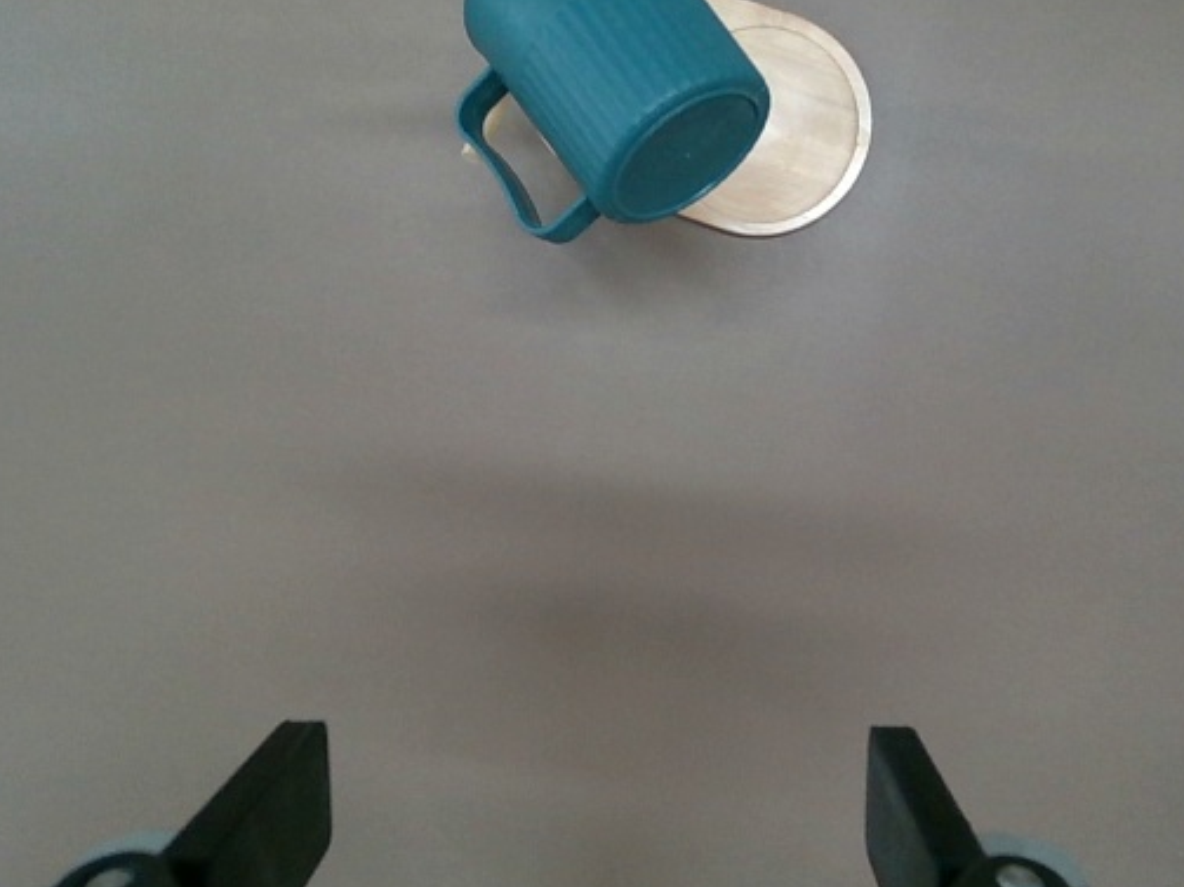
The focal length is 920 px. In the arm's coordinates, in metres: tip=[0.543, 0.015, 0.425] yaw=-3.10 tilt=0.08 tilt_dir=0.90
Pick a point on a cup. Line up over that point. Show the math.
Cup: pixel (615, 59)
Going straight down, the gripper lands at: (676, 397)
Gap right in the image ≈ -0.011 m
Gap up in the image ≈ 0.156 m
Image right, in the arm's axes = (cos(yaw), sin(yaw)) = (cos(-3.10), sin(-3.10)) = (-0.999, -0.042)
Image up, in the arm's axes = (-sin(yaw), cos(yaw)) = (0.042, -0.999)
Move = gap right × image right + gap up × image up = -0.011 × (-0.999, -0.042) + 0.156 × (0.042, -0.999) = (0.018, -0.155) m
New position = tip + move = (0.543, 0.015) + (0.018, -0.155) = (0.561, -0.140) m
Distance to move = √(0.018² + (-0.155)²) = 0.156 m
Lined up already (within 0.02 m)? 0.156 ≥ 0.02, so no
